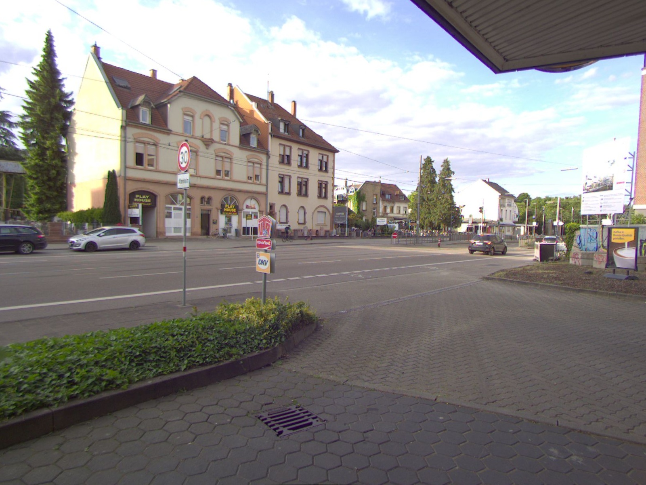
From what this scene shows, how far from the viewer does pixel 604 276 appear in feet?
39.2

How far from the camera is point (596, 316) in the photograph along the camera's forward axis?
7.31 meters

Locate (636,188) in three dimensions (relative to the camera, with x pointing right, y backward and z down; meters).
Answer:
(26.01, -33.42, -4.29)

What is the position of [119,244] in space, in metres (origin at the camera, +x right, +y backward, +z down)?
(-13.02, -25.16, 0.14)

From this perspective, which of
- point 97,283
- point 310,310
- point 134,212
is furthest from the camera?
point 134,212

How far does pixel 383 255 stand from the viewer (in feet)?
76.3

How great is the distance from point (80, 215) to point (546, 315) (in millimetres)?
36337

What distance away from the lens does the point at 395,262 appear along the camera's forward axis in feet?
64.0

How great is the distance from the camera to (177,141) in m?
8.30

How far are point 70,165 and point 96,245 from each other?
1997cm

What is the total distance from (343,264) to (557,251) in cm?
1436

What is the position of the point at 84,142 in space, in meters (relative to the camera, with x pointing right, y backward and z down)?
(-22.05, -36.47, -8.90)

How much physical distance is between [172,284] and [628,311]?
10.8 m

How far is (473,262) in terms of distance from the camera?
2022 cm

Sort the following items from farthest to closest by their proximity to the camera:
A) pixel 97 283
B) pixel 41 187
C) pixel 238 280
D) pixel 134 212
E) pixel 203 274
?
pixel 41 187 > pixel 134 212 > pixel 203 274 > pixel 238 280 > pixel 97 283

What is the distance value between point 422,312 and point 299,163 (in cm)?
4262

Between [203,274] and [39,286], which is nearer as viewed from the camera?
[39,286]

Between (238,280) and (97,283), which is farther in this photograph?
(238,280)

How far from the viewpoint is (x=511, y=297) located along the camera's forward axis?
31.9 feet

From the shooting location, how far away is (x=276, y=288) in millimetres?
11160

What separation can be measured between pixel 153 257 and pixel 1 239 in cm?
914

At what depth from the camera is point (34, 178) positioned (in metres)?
38.3

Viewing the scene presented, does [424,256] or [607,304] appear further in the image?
[424,256]
